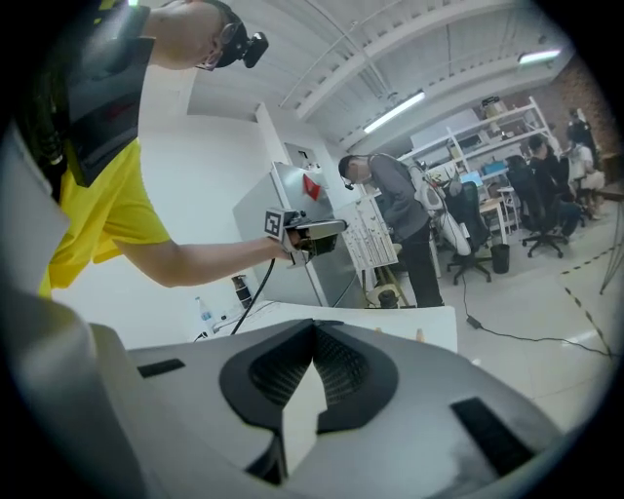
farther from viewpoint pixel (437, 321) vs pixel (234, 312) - Pixel (234, 312)
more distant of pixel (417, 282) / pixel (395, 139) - Pixel (395, 139)
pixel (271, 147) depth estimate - 1485 mm
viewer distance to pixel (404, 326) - 326 mm
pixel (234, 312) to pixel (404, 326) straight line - 967 mm
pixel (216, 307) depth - 902 mm
